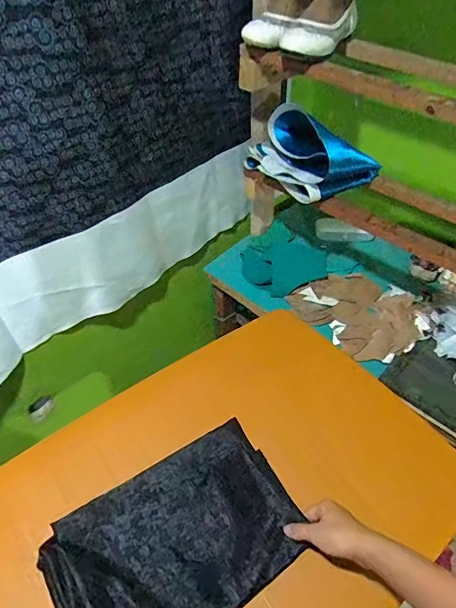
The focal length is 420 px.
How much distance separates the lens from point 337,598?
0.51 metres

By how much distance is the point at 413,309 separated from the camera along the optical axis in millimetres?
956

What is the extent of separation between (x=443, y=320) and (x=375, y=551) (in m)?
0.61

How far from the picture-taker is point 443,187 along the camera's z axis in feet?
3.73

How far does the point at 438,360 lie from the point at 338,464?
1.218 ft

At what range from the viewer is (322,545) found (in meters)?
0.51

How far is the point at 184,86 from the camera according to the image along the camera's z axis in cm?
86.0

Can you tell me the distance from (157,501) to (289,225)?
2.803 ft

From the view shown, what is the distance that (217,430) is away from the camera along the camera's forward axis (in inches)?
25.67

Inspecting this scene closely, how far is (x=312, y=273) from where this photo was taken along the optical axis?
42.41 inches

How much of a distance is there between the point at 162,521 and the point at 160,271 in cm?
64.9

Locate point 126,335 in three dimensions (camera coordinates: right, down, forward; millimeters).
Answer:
(-263, 83, 1099)

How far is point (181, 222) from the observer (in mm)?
1073

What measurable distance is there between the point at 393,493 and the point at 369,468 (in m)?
0.05

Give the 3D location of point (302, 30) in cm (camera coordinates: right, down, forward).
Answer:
(12.1, -44.8, 69.4)

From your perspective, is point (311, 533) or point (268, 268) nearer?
point (311, 533)

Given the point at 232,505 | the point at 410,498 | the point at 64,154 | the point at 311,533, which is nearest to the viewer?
the point at 311,533

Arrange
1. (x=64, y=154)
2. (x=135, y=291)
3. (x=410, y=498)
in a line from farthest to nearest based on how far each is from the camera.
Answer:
1. (x=135, y=291)
2. (x=64, y=154)
3. (x=410, y=498)

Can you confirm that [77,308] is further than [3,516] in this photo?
Yes

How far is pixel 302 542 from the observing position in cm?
53.6

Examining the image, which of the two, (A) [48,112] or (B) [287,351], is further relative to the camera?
(B) [287,351]

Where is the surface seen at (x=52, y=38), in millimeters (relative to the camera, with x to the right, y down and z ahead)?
(-258, -390, 623)

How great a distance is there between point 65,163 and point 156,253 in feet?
1.14
